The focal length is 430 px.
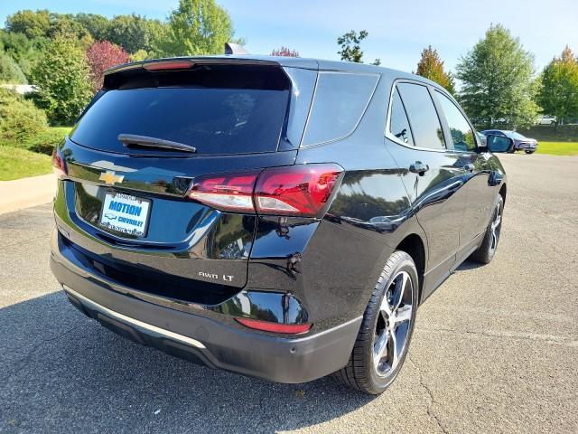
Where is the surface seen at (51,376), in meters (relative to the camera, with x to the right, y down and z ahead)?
(-1.40, 0.94, 2.56)

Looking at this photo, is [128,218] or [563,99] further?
[563,99]

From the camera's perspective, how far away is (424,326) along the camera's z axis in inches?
134

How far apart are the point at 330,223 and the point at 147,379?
1551mm

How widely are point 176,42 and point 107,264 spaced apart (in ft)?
136

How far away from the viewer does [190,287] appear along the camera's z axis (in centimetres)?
190

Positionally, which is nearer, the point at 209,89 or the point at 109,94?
the point at 209,89

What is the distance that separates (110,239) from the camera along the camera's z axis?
2092mm

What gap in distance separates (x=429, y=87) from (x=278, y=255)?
2.26 metres

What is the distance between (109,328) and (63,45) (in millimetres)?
35064

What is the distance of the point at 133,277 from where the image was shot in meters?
2.04

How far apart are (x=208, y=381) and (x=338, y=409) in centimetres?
78

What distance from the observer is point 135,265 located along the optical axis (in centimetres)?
201

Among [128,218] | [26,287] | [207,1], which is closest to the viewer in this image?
[128,218]

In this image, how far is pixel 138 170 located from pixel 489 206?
365 cm

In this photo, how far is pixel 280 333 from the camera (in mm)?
1788

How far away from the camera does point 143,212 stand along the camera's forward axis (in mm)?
1955

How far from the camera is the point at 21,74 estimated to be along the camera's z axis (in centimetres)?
6012

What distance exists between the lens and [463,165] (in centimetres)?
345

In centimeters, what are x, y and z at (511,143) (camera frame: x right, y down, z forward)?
(219, -72, 427)

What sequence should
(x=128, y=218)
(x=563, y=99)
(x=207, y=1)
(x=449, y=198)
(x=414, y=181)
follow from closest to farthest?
(x=128, y=218)
(x=414, y=181)
(x=449, y=198)
(x=207, y=1)
(x=563, y=99)

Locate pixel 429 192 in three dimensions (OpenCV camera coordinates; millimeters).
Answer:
(887, -157, 2740)
